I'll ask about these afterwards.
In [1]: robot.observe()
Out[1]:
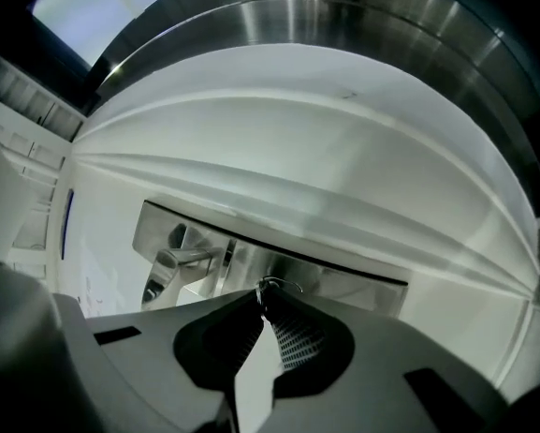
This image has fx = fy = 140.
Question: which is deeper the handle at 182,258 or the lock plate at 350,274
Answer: Between the handle at 182,258 and the lock plate at 350,274, the greater distance from the camera belongs to the lock plate.

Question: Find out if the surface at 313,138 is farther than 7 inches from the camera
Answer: no

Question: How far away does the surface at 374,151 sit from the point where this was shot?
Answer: From where the picture was taken, the surface at 374,151 is about 3.2 inches away.

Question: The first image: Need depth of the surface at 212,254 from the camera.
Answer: From where the picture was taken, the surface at 212,254 is about 4.7 inches away.

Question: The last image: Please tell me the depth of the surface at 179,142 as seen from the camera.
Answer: The surface at 179,142 lies at roughly 4.6 inches from the camera.

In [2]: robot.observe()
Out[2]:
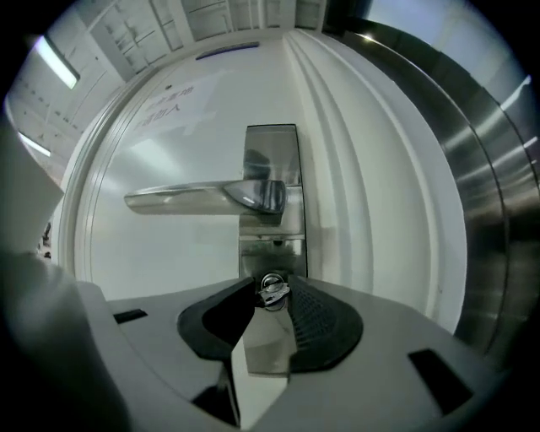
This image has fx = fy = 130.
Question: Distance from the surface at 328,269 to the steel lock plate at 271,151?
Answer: Going straight from the steel lock plate at 271,151 to the surface at 328,269 covers 5.6 inches.

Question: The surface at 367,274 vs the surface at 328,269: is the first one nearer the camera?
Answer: yes

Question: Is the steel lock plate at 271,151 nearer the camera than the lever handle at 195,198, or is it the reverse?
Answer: Of the two, the steel lock plate at 271,151 and the lever handle at 195,198, the one nearest the camera is the lever handle.

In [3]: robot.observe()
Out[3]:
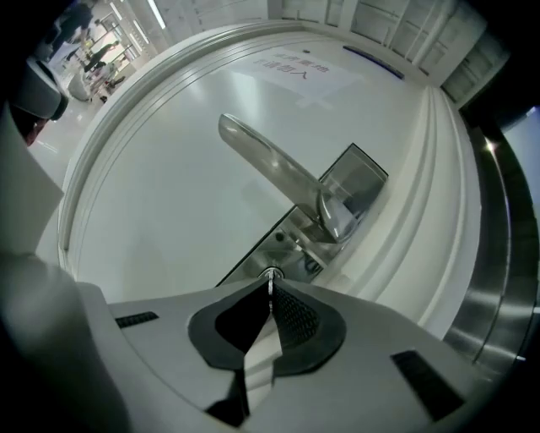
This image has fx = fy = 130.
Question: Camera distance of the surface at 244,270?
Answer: The camera's distance to the surface at 244,270 comes out to 5.0 inches.

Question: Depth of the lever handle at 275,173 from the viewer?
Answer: The lever handle at 275,173 has a depth from the camera of 3.2 inches.

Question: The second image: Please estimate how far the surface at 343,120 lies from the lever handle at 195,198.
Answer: The estimated distance from the lever handle at 195,198 to the surface at 343,120 is 6.7 inches.

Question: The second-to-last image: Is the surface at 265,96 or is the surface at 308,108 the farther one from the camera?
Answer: When the surface at 265,96 and the surface at 308,108 are compared by camera distance, the farther is the surface at 265,96.

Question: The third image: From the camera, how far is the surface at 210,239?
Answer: Along the camera's viewing axis, the surface at 210,239 is 5.6 inches out.

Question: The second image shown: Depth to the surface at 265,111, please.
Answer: The photo places the surface at 265,111 at a depth of 6.6 inches.

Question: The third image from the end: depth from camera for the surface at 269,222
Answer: The surface at 269,222 lies at roughly 4.4 inches from the camera.

